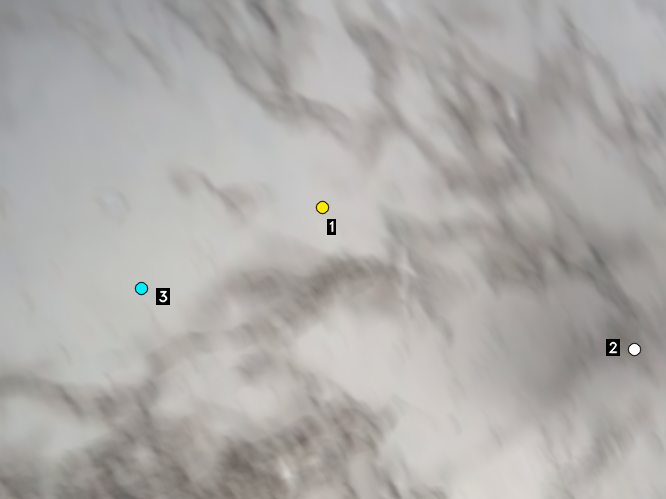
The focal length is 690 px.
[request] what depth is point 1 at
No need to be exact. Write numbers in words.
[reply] twenty-seven centimetres
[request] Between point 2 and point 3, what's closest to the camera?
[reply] point 3
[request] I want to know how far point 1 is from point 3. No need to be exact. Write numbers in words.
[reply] seven centimetres
